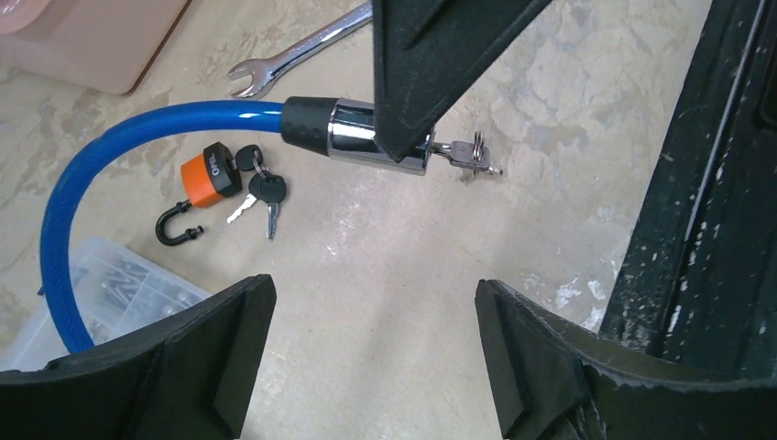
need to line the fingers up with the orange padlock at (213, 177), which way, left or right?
Left

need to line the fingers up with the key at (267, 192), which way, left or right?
Left

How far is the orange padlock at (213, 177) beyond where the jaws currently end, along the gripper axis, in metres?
0.162 m

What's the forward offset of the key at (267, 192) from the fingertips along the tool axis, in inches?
6.1 in

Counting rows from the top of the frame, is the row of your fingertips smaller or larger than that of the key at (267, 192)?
Larger

